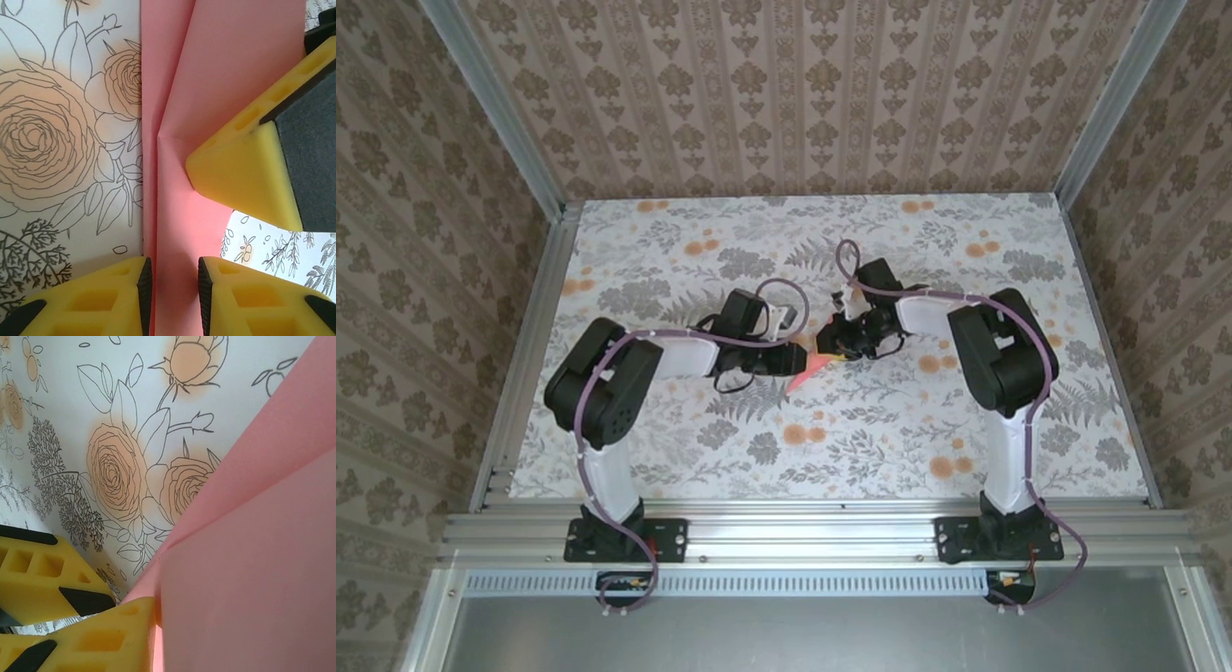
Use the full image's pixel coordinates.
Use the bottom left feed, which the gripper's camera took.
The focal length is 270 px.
Operator: What depth would a depth sensor at the camera report for the paper at pixel (281, 546)?
(1) 10.1 cm
(2) 5.8 cm
Robot: 2
Operator: Is the surface at (60, 613) more in the foreground than the surface at (168, 455)?
(1) Yes
(2) No
Robot: 2
Operator: Does the surface at (246, 401) lie farther from the camera than the surface at (54, 451)?
(1) Yes
(2) No
Robot: 2
Operator: What's farther from the viewpoint: the surface at (85, 347) or the surface at (231, 602)?
(1) the surface at (85, 347)
(2) the surface at (231, 602)
Robot: 1
Operator: dist the paper at pixel (281, 546) to the surface at (52, 540)?
(1) 6.3 cm
(2) 2.3 cm
(3) 10.4 cm
(4) 3.8 cm
Robot: 3
